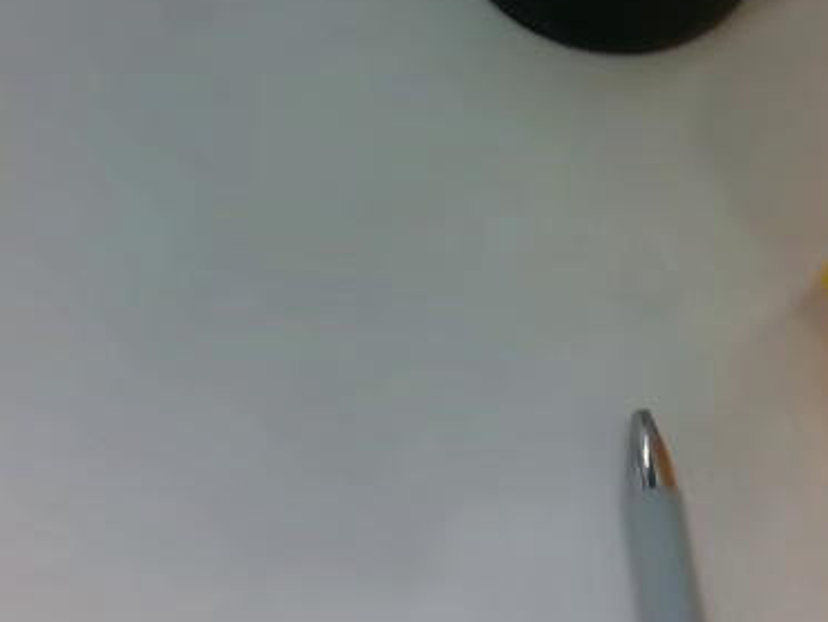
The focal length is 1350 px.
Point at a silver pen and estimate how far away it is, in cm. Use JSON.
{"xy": [670, 611], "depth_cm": 26.5}
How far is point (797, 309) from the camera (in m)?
0.299
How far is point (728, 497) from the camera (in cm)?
28.1
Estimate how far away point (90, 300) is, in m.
0.275
